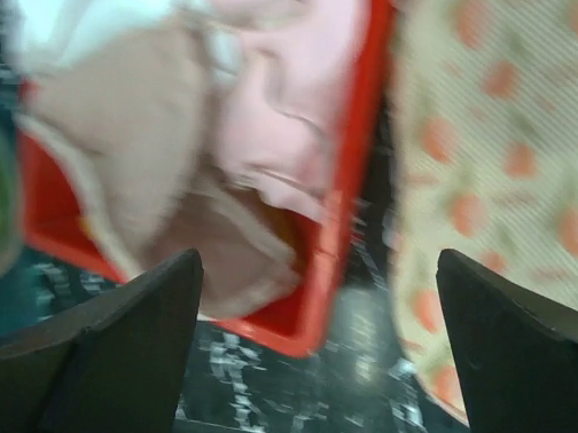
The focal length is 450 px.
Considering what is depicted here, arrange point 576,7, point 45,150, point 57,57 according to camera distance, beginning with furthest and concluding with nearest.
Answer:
point 45,150, point 57,57, point 576,7

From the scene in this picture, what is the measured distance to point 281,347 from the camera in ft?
0.977

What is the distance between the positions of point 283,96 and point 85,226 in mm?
240

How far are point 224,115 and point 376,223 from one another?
138 millimetres

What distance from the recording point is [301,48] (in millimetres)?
265

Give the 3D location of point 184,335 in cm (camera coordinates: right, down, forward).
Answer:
(-3.0, 3.4, 13.4)

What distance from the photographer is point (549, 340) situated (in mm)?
74

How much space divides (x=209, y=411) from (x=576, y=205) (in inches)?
14.46

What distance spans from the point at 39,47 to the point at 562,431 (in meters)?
0.402

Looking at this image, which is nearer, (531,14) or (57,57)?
(531,14)

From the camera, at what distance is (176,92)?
0.293m

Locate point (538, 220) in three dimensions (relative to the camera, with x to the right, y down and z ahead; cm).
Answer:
(14.9, 0.3, 25.8)

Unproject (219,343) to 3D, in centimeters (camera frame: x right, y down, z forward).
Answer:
(-6.3, 11.7, 42.5)

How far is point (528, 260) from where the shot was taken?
26.6 centimetres

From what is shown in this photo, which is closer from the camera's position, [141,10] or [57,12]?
[141,10]

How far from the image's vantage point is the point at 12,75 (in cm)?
50.9

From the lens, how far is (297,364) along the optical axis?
15.32 inches

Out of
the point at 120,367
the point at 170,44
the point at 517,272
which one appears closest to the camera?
the point at 120,367

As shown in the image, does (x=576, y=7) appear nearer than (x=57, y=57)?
Yes

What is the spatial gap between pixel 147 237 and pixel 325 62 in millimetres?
151

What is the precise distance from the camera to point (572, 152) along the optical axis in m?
0.241

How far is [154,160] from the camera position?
0.989ft

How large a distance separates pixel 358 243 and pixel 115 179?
18.0 cm
